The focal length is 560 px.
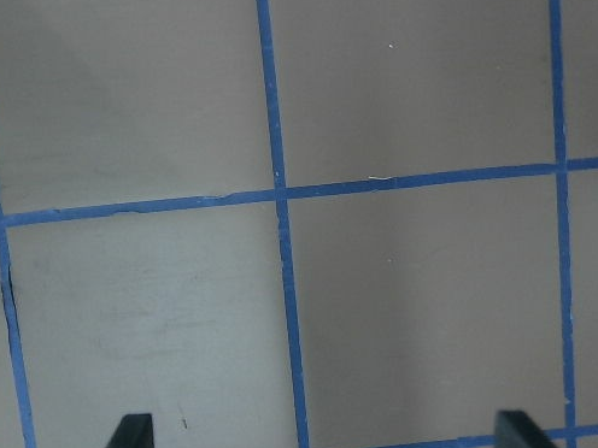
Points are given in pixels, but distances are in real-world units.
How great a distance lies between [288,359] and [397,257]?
13.1 cm

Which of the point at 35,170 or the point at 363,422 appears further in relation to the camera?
the point at 363,422

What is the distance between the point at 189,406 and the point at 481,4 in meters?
0.426

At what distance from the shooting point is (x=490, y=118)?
480mm

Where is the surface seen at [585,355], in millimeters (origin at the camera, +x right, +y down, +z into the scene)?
(255, 118, 505)

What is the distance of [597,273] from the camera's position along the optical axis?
1.635 ft

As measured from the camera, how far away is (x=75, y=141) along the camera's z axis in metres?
0.463

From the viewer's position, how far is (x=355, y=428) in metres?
0.501

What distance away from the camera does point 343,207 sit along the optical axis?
48.1cm

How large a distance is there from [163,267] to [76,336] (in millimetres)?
98

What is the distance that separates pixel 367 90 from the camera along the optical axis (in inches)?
18.57

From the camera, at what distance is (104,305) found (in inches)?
18.84

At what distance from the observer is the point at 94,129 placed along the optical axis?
0.463 meters

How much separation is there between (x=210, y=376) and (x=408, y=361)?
175mm

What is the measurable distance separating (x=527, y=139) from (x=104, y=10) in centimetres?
37.1

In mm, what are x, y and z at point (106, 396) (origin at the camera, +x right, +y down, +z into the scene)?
(-170, 153, 487)

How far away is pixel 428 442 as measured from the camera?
50.6 cm

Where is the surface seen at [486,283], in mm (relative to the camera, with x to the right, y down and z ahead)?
(164, 52, 494)

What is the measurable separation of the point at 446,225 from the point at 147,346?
0.280m

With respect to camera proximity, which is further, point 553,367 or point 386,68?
point 553,367
